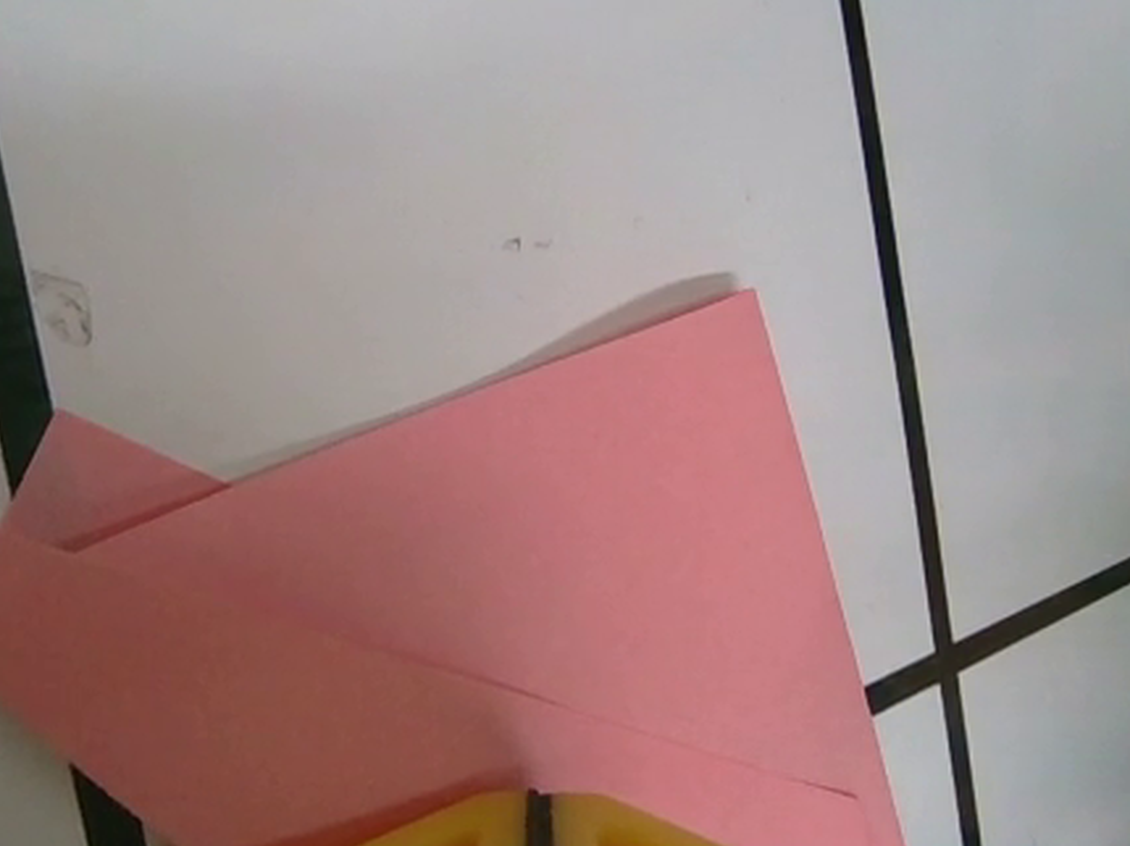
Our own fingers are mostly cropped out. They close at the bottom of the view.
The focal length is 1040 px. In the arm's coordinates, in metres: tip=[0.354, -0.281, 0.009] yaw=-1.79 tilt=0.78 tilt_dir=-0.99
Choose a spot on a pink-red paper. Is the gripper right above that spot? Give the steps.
Pink-red paper: pixel (555, 579)
Going straight down, the gripper lands at: (520, 836)
Gap right in the picture ≈ 0.002 m
Gap up in the picture ≈ 0.023 m
Picture right, in the arm's axes = (cos(yaw), sin(yaw)) = (cos(-1.79), sin(-1.79)) = (-0.217, -0.976)
Picture up, in the arm's axes = (-sin(yaw), cos(yaw)) = (0.976, -0.217)
Move = gap right × picture right + gap up × picture up = 0.002 × (-0.217, -0.976) + 0.023 × (0.976, -0.217) = (0.022, -0.007) m
New position = tip + move = (0.354, -0.281) + (0.022, -0.007) = (0.376, -0.288) m
Length of the move = √(0.022² + (-0.007)²) = 0.023 m
Lined up (within 0.02 m)? 0.023 ≥ 0.02, so no
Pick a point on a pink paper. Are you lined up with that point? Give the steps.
Pink paper: pixel (274, 742)
Going straight down, the gripper lands at: (520, 836)
Gap right in the picture ≈ -0.025 m
Gap up in the picture ≈ 0.011 m
Picture right, in the arm's axes = (cos(yaw), sin(yaw)) = (cos(-1.79), sin(-1.79)) = (-0.217, -0.976)
Picture up, in the arm's axes = (-sin(yaw), cos(yaw)) = (0.976, -0.217)
Move = gap right × picture right + gap up × picture up = -0.025 × (-0.217, -0.976) + 0.011 × (0.976, -0.217) = (0.016, 0.022) m
New position = tip + move = (0.354, -0.281) + (0.016, 0.022) = (0.370, -0.259) m
Length of the move = √(0.016² + 0.022²) = 0.027 m
Lined up (within 0.02 m)? 0.027 ≥ 0.02, so no
